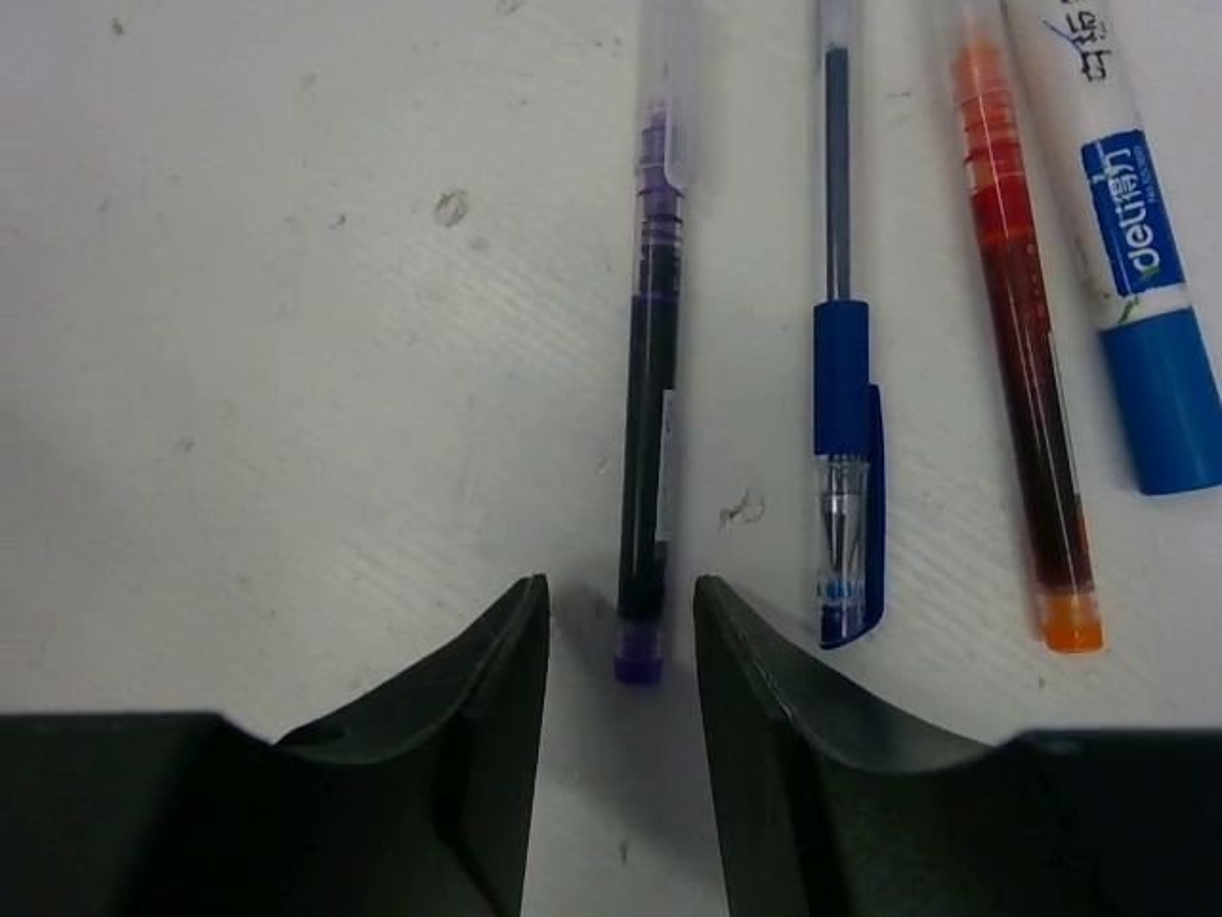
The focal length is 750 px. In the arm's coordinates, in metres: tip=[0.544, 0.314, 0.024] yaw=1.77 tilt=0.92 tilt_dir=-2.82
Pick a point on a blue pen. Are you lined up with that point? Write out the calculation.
Blue pen: at (844, 383)
Spot straight below the gripper: (620, 560)
Error right in the picture ≈ 0.044 m
Error up in the picture ≈ 0.034 m
Picture right, in the arm's axes = (cos(yaw), sin(yaw)) = (cos(1.77), sin(1.77)) = (-0.198, 0.980)
Picture up, in the arm's axes = (-sin(yaw), cos(yaw)) = (-0.980, -0.198)
Move = error right · picture right + error up · picture up = 0.044 · (-0.198, 0.980) + 0.034 · (-0.980, -0.198) = (-0.042, 0.036) m
Goal = tip + move = (0.544, 0.314) + (-0.042, 0.036) = (0.502, 0.350) m
Length of the move = √((-0.042)² + 0.036²) = 0.055 m
Lined up (within 0.02 m)? 0.055 ≥ 0.02, so no
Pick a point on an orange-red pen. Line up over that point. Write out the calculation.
Orange-red pen: at (1024, 344)
Spot straight below the gripper: (620, 560)
Error right in the picture ≈ 0.074 m
Error up in the picture ≈ 0.040 m
Picture right, in the arm's axes = (cos(yaw), sin(yaw)) = (cos(1.77), sin(1.77)) = (-0.198, 0.980)
Picture up, in the arm's axes = (-sin(yaw), cos(yaw)) = (-0.980, -0.198)
Move = error right · picture right + error up · picture up = 0.074 · (-0.198, 0.980) + 0.040 · (-0.980, -0.198) = (-0.054, 0.065) m
Goal = tip + move = (0.544, 0.314) + (-0.054, 0.065) = (0.490, 0.379) m
Length of the move = √((-0.054)² + 0.065²) = 0.085 m
Lined up already (within 0.02 m)? 0.085 ≥ 0.02, so no
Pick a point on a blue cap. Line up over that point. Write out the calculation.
Blue cap: at (1167, 402)
Spot straight below the gripper: (620, 560)
Error right in the picture ≈ 0.097 m
Error up in the picture ≈ 0.029 m
Picture right, in the arm's axes = (cos(yaw), sin(yaw)) = (cos(1.77), sin(1.77)) = (-0.198, 0.980)
Picture up, in the arm's axes = (-sin(yaw), cos(yaw)) = (-0.980, -0.198)
Move = error right · picture right + error up · picture up = 0.097 · (-0.198, 0.980) + 0.029 · (-0.980, -0.198) = (-0.048, 0.089) m
Goal = tip + move = (0.544, 0.314) + (-0.048, 0.089) = (0.496, 0.403) m
Length of the move = √((-0.048)² + 0.089²) = 0.101 m
Lined up already (within 0.02 m)? 0.101 ≥ 0.02, so no
